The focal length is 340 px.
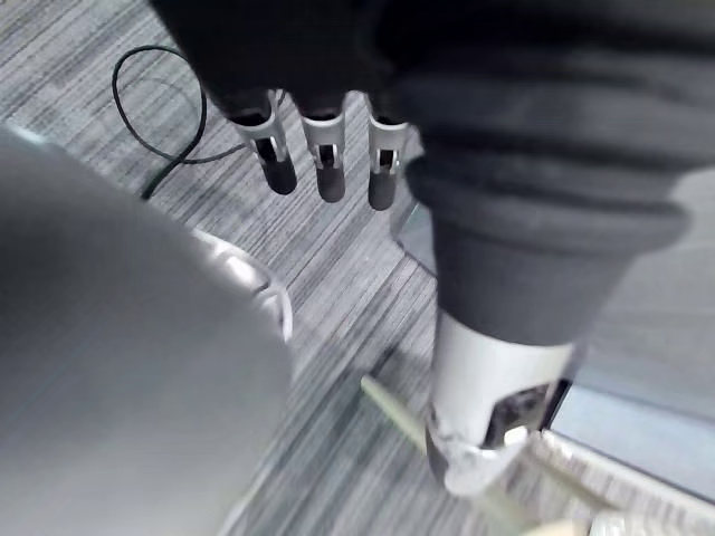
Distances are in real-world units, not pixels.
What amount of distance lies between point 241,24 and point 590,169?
0.233 ft

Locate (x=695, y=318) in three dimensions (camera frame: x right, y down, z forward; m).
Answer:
(0.359, 0.044, 0.367)

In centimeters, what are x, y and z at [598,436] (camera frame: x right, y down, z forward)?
(44.5, 30.3, 64.9)

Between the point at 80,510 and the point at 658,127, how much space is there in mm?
196

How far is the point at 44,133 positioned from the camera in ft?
1.63

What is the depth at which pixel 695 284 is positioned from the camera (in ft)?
1.07

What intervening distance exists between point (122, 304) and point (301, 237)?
0.49 meters

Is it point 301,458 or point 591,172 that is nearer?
point 591,172

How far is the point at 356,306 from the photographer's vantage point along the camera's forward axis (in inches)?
25.34

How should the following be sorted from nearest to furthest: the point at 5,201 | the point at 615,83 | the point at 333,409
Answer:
the point at 615,83
the point at 5,201
the point at 333,409

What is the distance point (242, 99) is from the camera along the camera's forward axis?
0.07 m

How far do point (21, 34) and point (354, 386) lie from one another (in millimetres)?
767

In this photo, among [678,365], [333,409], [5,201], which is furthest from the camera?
[333,409]

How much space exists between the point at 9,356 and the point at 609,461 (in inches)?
32.54

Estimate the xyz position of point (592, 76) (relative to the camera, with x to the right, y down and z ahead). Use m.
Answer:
(0.042, -0.037, 0.062)

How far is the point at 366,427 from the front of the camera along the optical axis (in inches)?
25.09

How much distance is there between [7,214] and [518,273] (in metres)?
0.16

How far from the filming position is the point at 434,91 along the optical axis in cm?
7.4

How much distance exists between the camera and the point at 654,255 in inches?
12.82

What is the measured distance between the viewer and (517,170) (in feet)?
0.25

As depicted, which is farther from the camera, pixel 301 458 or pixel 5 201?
pixel 301 458

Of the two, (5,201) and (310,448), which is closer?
(5,201)

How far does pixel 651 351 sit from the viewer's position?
0.47m
